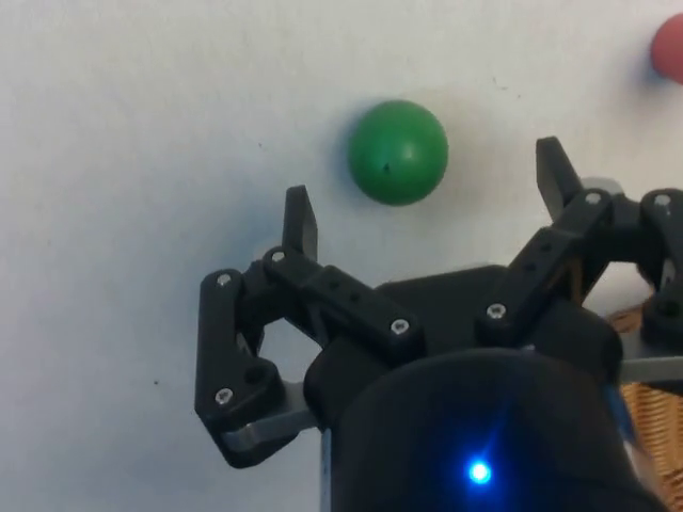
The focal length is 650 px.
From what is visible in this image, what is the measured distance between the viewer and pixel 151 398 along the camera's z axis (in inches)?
14.65

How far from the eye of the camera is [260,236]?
0.321m

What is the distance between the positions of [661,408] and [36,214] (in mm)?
359

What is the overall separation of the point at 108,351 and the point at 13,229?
82 millimetres

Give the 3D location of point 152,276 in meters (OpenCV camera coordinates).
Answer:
(-0.097, 0.005, 0.329)

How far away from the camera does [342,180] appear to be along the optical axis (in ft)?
1.012

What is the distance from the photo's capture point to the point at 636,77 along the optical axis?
29.3cm

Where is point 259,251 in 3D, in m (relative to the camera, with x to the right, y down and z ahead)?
(-0.042, -0.008, 0.325)

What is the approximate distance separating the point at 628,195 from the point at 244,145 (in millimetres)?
190

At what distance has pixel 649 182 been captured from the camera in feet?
1.059

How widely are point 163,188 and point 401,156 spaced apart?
116 mm

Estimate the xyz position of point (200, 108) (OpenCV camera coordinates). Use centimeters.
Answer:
(-6.3, -7.0, 28.5)

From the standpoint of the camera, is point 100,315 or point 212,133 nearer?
point 212,133

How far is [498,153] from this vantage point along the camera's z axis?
307 mm

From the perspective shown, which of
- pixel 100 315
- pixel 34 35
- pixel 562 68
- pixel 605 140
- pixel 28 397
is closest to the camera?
pixel 34 35

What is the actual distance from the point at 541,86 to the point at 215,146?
0.489 ft

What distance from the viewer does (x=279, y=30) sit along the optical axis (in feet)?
0.885

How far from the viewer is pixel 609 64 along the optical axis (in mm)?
289

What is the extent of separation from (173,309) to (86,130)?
10.1 centimetres

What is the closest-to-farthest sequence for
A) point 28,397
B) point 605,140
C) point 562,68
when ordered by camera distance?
point 562,68
point 605,140
point 28,397

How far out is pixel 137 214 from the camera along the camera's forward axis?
30.9 cm

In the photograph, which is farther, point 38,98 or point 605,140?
point 605,140
